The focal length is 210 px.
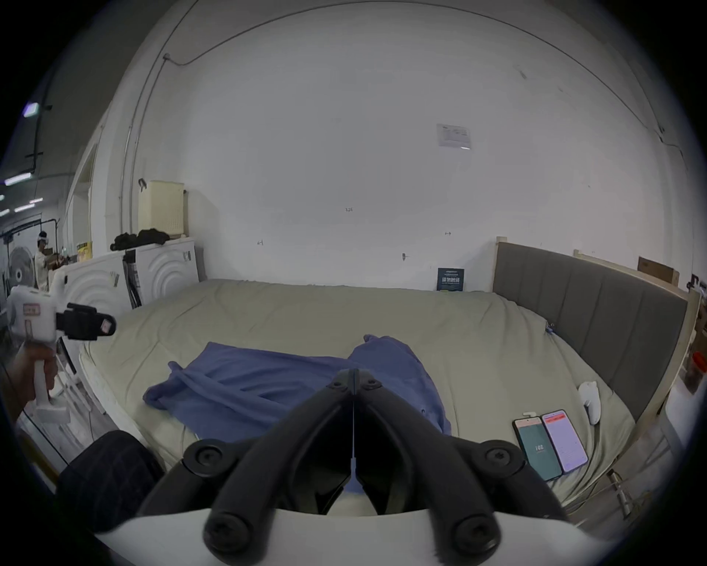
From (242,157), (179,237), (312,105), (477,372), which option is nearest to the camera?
(477,372)

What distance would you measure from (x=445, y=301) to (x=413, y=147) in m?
0.932

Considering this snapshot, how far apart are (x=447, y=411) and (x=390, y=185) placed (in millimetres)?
1180

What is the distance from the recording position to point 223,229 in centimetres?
141.1

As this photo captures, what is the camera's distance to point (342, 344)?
24.39 inches

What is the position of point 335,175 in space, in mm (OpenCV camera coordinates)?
(-116, -672, 1199)

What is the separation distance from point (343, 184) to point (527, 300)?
3.915 ft

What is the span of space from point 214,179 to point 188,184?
0.375m

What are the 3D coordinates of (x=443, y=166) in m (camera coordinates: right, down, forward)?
(0.549, -0.719, 1.080)

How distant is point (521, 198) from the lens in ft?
3.359

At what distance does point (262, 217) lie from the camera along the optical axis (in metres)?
1.340

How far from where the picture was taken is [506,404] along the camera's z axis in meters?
0.334

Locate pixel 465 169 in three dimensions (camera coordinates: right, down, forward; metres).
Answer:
(0.694, -0.708, 1.059)

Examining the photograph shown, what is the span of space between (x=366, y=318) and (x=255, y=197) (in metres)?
1.175

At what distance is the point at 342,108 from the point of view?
3.492 ft

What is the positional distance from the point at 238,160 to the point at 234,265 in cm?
82.2

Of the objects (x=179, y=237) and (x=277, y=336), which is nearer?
(x=277, y=336)

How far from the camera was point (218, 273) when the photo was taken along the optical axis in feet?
4.985

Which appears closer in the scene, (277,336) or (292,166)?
(277,336)

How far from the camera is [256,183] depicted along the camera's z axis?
4.207ft

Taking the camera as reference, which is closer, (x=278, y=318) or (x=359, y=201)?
(x=278, y=318)

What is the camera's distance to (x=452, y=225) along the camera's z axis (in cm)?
116.8

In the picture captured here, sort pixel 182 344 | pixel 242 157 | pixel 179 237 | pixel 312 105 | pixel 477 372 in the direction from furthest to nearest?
pixel 179 237 → pixel 242 157 → pixel 312 105 → pixel 182 344 → pixel 477 372
